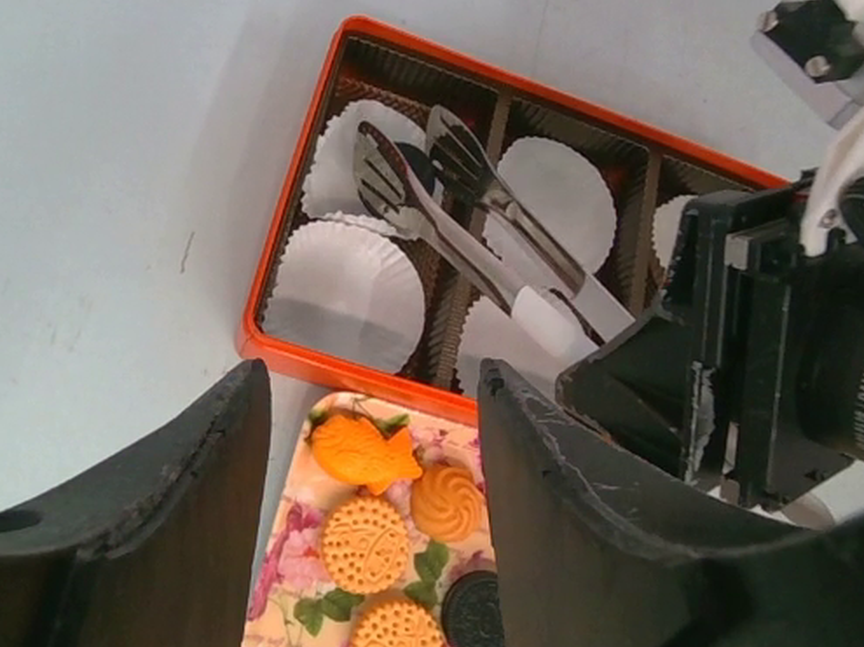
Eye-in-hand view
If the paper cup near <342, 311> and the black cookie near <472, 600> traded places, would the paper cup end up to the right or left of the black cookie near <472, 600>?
Right.
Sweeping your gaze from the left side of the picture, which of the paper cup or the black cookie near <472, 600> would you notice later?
The black cookie.
